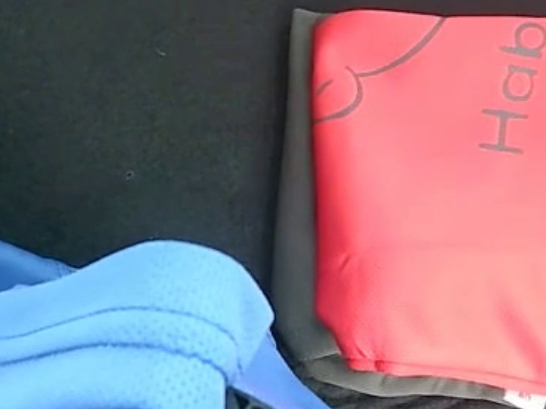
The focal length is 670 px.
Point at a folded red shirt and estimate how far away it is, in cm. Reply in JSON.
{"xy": [512, 200], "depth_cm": 23.5}
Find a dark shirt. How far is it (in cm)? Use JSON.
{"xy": [295, 286], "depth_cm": 24.8}
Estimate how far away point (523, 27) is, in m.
0.246
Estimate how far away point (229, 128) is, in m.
0.270
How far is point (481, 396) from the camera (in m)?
0.260
